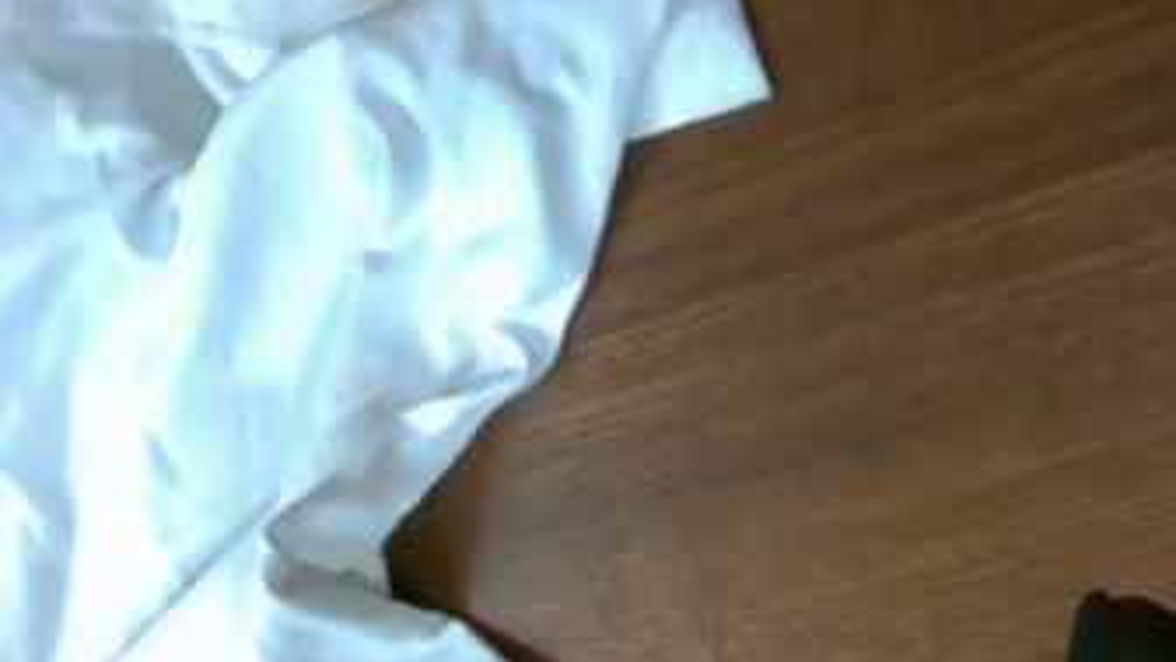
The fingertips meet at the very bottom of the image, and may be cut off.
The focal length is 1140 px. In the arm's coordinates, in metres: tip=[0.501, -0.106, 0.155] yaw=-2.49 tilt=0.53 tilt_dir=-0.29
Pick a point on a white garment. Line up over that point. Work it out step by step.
White garment: pixel (229, 260)
Spot straight below the gripper: (797, 383)
Offset right in the image ~ -0.148 m
Offset up in the image ~ 0.025 m
Image right, in the arm's axes = (cos(yaw), sin(yaw)) = (cos(-2.49), sin(-2.49)) = (-0.795, -0.606)
Image up, in the arm's axes = (-sin(yaw), cos(yaw)) = (0.606, -0.795)
Move = offset right * image right + offset up * image up = -0.148 * (-0.795, -0.606) + 0.025 * (0.606, -0.795) = (0.133, 0.070) m
New position = tip + move = (0.501, -0.106) + (0.133, 0.070) = (0.634, -0.036) m
Distance to move = sqrt(0.133**2 + 0.070**2) = 0.150 m
Lined up already (within 0.02 m)? 0.150 >= 0.02, so no
